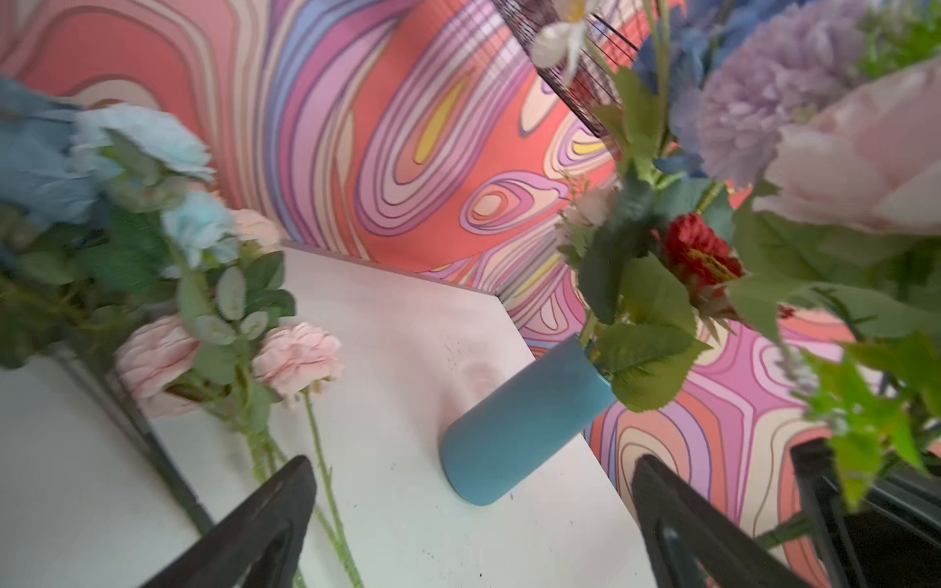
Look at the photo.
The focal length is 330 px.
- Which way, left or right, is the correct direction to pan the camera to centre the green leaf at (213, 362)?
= left
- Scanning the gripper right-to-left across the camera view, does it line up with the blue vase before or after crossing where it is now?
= before
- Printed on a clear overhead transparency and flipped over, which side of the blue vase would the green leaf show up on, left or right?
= right
